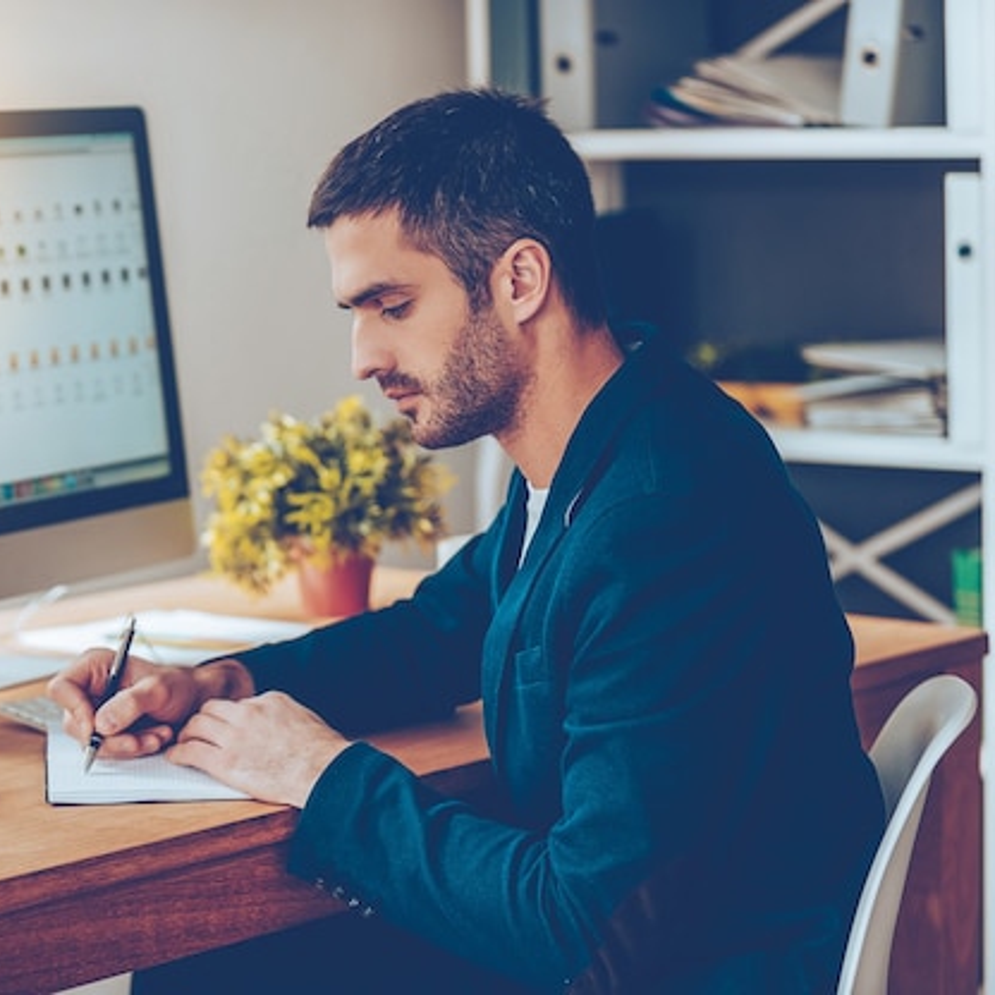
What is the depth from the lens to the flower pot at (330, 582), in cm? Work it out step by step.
Edges: (296, 580), (372, 580)
Physical size parallel to the image plane ≈ 7.8 cm
Size in pixels = 372 - 296 = 76 px
Focal length ≈ 2190 px
Depth = focal length × physical size / size in pixels = 2190 × 7.8 / 76 = 224.8 cm
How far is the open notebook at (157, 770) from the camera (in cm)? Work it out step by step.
Edges: (45, 798), (247, 798)
Physical size parallel to the image plane ≈ 15.2 cm
Size in pixels = 247 - 45 = 202 px
Depth = focal length × physical size / size in pixels = 2190 × 15.2 / 202 = 164.8 cm
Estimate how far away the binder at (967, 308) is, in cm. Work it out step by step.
Edges: (965, 173), (963, 443)
Physical size parallel to the image plane ≈ 31.7 cm
Size in pixels = √((965 - 963)² + (443 - 173)²) = 270 px
Depth = focal length × physical size / size in pixels = 2190 × 31.7 / 270 = 257.1 cm
